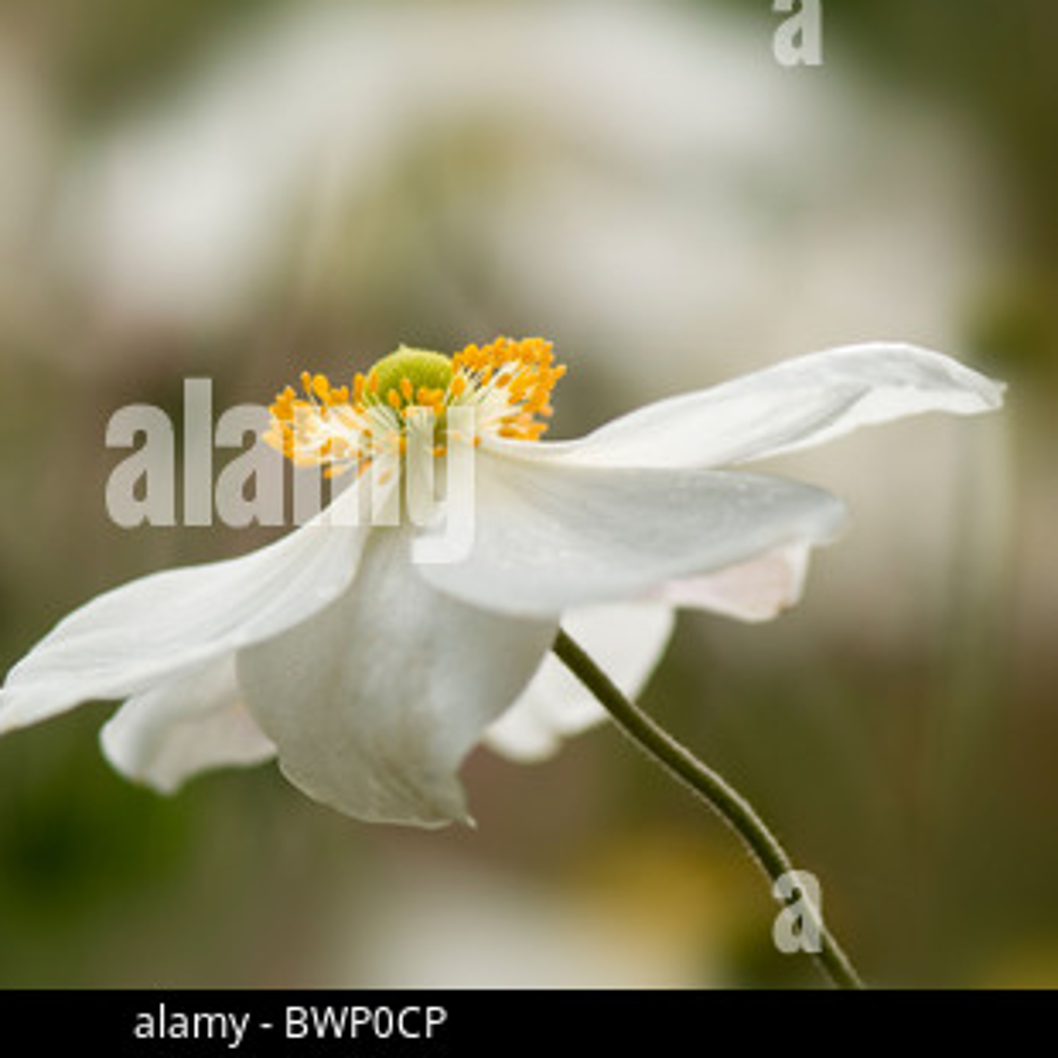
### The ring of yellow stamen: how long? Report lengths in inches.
0.8 inches

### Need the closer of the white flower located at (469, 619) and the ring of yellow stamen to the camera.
the white flower

